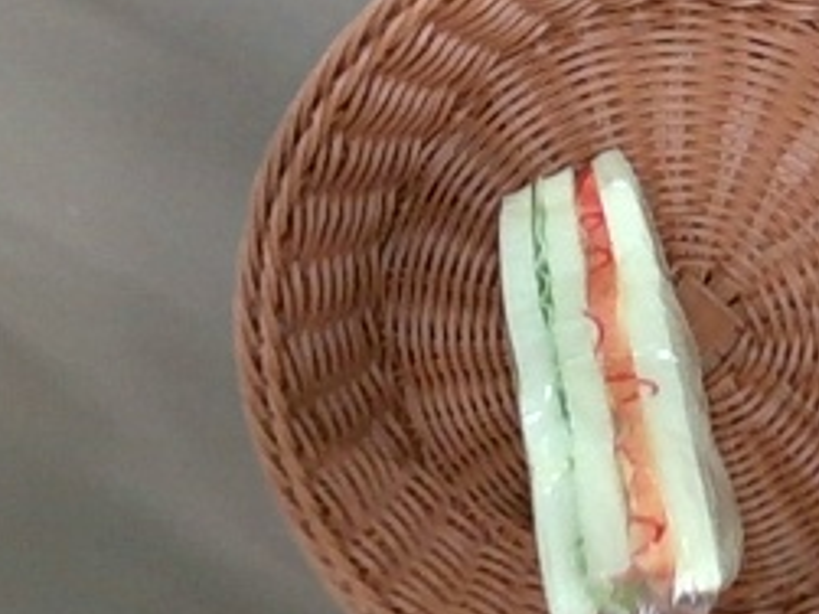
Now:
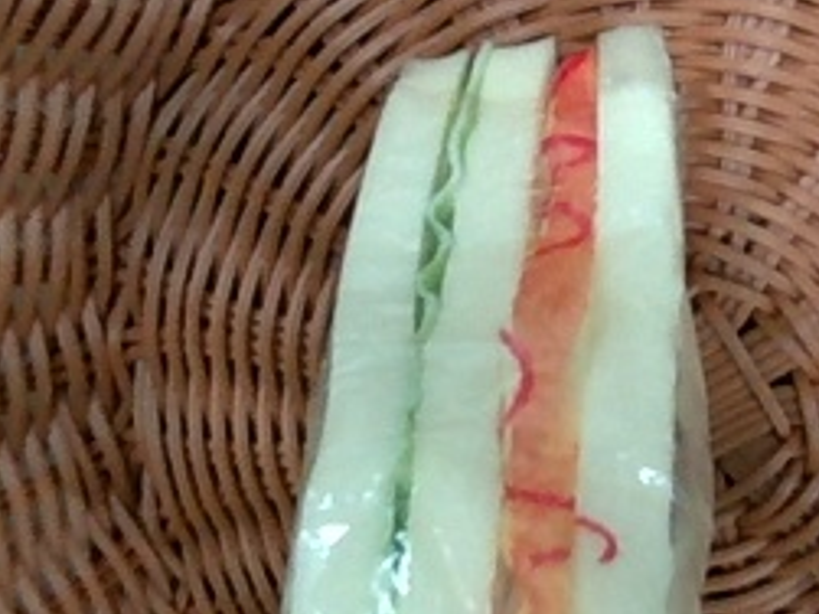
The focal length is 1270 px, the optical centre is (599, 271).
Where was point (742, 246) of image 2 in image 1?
[693, 239]
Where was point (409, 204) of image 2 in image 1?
[526, 267]
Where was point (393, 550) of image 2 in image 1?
[565, 415]
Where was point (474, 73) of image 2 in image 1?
[537, 195]
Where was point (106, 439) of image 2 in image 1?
[397, 429]
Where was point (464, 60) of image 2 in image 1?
[530, 189]
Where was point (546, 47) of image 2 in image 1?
[568, 172]
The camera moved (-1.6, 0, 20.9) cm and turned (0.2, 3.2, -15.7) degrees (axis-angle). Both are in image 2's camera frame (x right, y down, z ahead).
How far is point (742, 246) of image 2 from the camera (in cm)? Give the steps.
Same point in image 1: (693, 239)
Lens distortion: small
Without the rotation = (693, 239) rotated by (-0.2, -3.2, 15.7) degrees = (627, 260)
Parallax in x = 627 - 742 = -115 px
Pixels from centre = 627 - 599 = 28 px
Depth = (focal length × move right - pixels from centre × move ahead) / parallax = (1270 × (-1.6) - 28 × 20.9) / (-115) = (-2032 - 585.2) / (-115) = -2617.2 / (-115) = 22.8 cm
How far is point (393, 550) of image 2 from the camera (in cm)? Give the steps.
Same point in image 1: (565, 415)
Lens distortion: small
Without the rotation = (565, 415) rotated by (-0.2, -3.2, 15.7) degrees = (456, 396)
Parallax in y = 396 - 550 = -154 px
Pixels from centre = 396 - 271 = 125 px
Depth = (focal length × move down - pixels from centre × move ahead) / parallax = (1270 × 0 - 125 × 20.9) / (-154) = (0 - 2612.5) / (-154) = -2612.5 / (-154) = 17.0 cm
